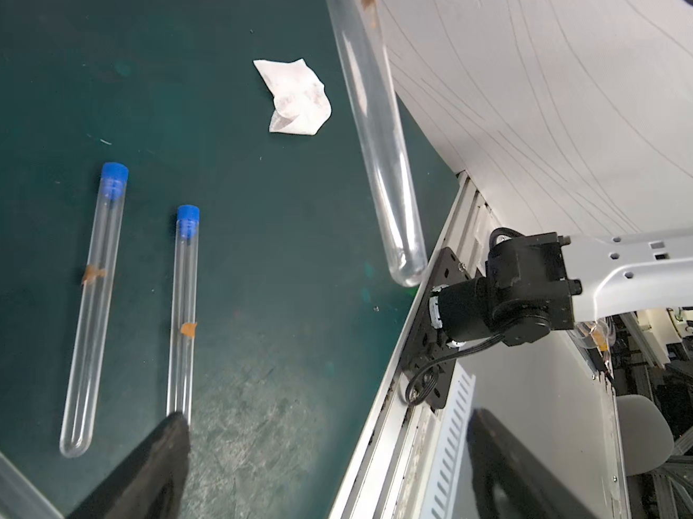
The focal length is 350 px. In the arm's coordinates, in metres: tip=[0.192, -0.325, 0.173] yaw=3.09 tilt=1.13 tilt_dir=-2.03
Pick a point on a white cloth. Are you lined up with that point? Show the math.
White cloth: at (299, 116)
Going straight down, the gripper lands at: (147, 443)
Gap right in the image ~ 0.082 m
Gap up in the image ~ 0.289 m
Image right, in the arm's axes = (cos(yaw), sin(yaw)) = (cos(3.09), sin(3.09)) = (-0.999, 0.052)
Image up, in the arm's axes = (-sin(yaw), cos(yaw)) = (-0.052, -0.999)
Move = gap right * image right + gap up * image up = 0.082 * (-0.999, 0.052) + 0.289 * (-0.052, -0.999) = (-0.097, -0.284) m
New position = tip + move = (0.192, -0.325) + (-0.097, -0.284) = (0.095, -0.609) m
Length of the move = sqrt((-0.097)**2 + (-0.284)**2) = 0.300 m
Lined up (within 0.02 m)? 0.300 >= 0.02, so no
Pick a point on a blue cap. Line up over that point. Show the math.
Blue cap: at (187, 218)
Going straight down, the gripper lands at: (147, 443)
Gap right in the image ~ -0.008 m (measured in the arm's xy plane; from this camera angle, the point appears right of the landing spot)
Gap up in the image ~ 0.132 m
Image right, in the arm's axes = (cos(yaw), sin(yaw)) = (cos(3.09), sin(3.09)) = (-0.999, 0.052)
Image up, in the arm's axes = (-sin(yaw), cos(yaw)) = (-0.052, -0.999)
Move = gap right * image right + gap up * image up = -0.008 * (-0.999, 0.052) + 0.132 * (-0.052, -0.999) = (0.001, -0.132) m
New position = tip + move = (0.192, -0.325) + (0.001, -0.132) = (0.193, -0.457) m
Length of the move = sqrt(0.001**2 + (-0.132)**2) = 0.132 m
Lined up already (within 0.02 m)? 0.132 >= 0.02, so no
